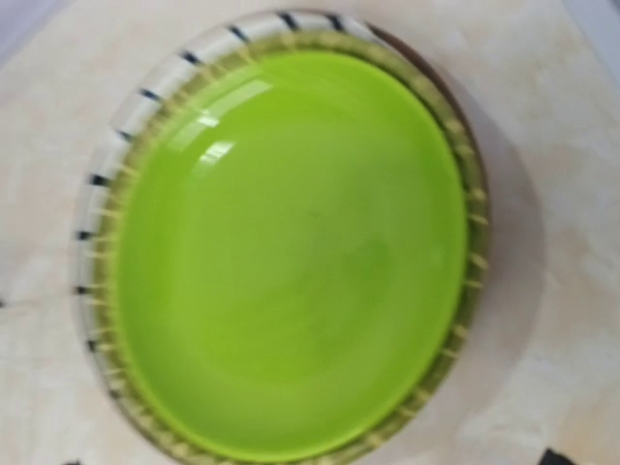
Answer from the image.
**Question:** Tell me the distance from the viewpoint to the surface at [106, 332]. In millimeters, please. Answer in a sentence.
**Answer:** The surface at [106, 332] is at a depth of 211mm.

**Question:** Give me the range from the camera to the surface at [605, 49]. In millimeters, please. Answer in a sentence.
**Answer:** From where the picture was taken, the surface at [605, 49] is about 177mm away.

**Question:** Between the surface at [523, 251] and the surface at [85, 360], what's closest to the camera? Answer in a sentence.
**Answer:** Comparing the surface at [523, 251] with the surface at [85, 360], the nearer to the camera is the surface at [523, 251].

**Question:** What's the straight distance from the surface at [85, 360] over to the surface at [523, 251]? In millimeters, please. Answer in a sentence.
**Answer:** The direct distance between the surface at [85, 360] and the surface at [523, 251] works out to 243mm.

